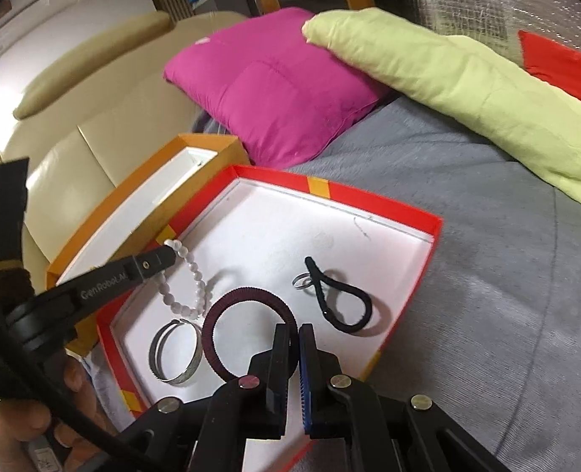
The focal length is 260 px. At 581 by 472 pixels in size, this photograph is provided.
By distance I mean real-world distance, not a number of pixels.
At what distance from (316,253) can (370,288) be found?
2.28 inches

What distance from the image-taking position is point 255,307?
7.50 inches

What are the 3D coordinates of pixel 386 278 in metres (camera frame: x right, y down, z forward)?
(0.073, 0.031, 0.183)

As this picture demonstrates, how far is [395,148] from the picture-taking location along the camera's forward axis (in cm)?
29.9

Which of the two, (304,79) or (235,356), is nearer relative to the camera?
(235,356)

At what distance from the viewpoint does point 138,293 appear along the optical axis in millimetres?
266

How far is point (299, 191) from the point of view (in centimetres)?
27.3

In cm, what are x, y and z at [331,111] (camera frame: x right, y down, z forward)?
(5.9, -18.4, 34.5)

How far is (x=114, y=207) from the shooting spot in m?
0.373

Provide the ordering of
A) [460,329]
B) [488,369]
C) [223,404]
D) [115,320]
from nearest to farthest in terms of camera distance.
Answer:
[223,404] → [488,369] → [460,329] → [115,320]

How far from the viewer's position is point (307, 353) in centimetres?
9.4

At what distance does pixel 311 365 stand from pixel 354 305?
97mm

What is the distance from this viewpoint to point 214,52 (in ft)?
1.176

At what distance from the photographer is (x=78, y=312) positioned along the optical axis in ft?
0.237

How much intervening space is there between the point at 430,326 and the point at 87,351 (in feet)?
1.239

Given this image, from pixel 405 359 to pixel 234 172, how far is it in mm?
288

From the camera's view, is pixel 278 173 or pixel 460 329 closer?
pixel 460 329

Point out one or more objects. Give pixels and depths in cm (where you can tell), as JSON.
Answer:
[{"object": "maroon hair tie", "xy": [250, 337]}, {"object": "metal bangle", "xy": [178, 356]}, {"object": "red box", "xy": [408, 278], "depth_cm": 17.8}, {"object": "small silver ring", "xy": [302, 281]}, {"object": "white bead bracelet", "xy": [195, 278]}, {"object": "grey blanket", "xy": [476, 227], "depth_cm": 19.7}]
